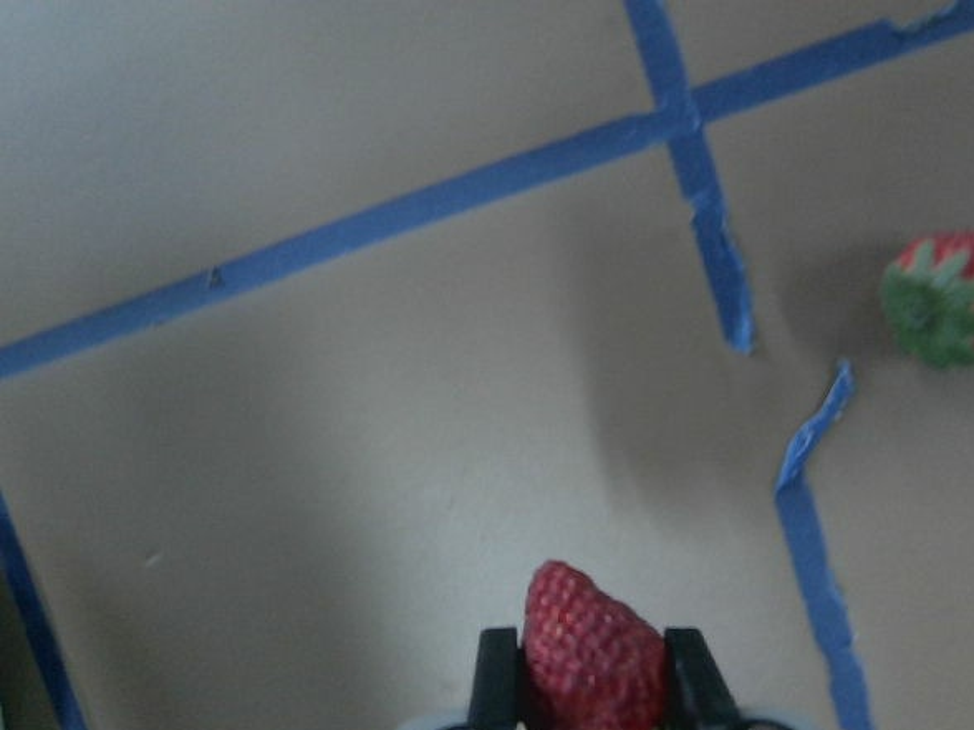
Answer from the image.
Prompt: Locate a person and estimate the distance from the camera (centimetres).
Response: I can't answer that: there isn't a person in the photo.

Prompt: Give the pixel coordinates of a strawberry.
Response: (592, 664)

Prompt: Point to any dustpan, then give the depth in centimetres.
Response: The camera can't see the dustpan from here.

